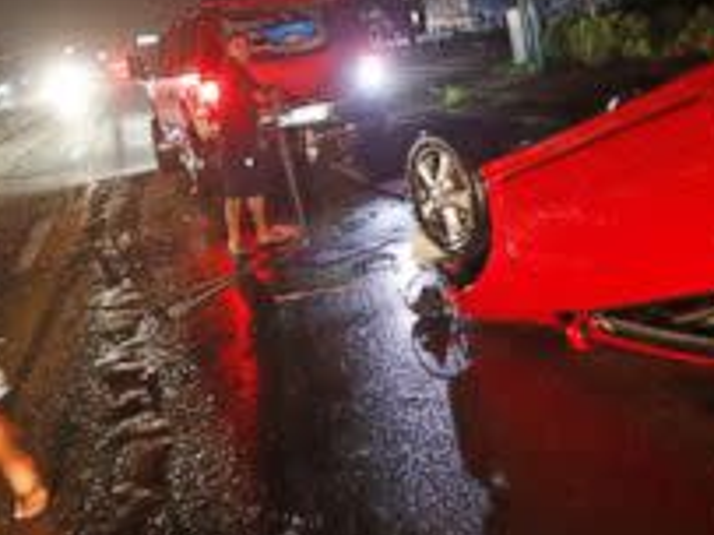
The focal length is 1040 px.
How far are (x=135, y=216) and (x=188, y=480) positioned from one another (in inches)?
292

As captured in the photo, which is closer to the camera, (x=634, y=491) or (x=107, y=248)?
(x=634, y=491)

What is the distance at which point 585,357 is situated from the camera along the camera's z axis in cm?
459

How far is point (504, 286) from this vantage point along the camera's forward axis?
435 centimetres

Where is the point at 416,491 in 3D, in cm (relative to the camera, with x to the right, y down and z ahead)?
(22, 78, 375)

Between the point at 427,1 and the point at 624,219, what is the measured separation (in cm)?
5706

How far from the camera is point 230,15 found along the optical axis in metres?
12.6

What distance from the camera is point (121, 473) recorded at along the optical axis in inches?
181

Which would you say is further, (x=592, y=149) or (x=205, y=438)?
(x=205, y=438)

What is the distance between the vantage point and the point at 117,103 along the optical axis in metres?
28.9

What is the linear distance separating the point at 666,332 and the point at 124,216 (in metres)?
8.63

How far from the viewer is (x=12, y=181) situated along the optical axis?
1719 centimetres

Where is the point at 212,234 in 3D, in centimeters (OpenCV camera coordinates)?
(-121, -32, 965)

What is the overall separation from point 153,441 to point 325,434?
83 centimetres

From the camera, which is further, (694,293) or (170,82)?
(170,82)

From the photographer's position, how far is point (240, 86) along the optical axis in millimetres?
8411

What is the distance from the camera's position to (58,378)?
6.13 meters

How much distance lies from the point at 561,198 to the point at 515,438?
3.04 ft

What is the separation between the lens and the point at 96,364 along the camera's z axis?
247 inches

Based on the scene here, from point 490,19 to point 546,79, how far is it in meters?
29.1

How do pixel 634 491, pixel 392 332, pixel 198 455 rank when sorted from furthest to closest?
pixel 392 332 → pixel 198 455 → pixel 634 491

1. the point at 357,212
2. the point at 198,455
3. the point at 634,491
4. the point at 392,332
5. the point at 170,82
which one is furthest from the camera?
the point at 170,82

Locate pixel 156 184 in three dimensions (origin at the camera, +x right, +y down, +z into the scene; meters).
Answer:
(-2.39, -1.06, 13.75)
